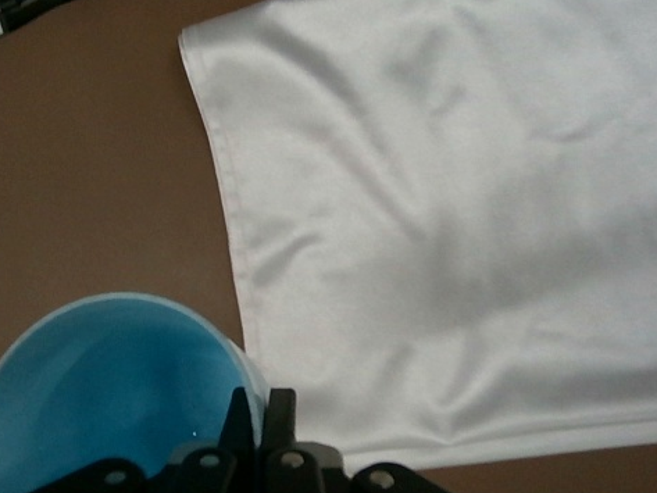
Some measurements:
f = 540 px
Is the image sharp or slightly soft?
Slightly soft and grainy
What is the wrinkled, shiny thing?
It is a piece of cloth.
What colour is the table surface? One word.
Brown
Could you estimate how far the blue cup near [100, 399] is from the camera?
6.9 inches
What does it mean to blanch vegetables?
Boil briefly, then chill quickly
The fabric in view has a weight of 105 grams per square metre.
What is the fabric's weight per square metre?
105 grams
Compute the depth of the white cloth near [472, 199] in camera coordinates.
15.0 inches
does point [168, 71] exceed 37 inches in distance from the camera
No
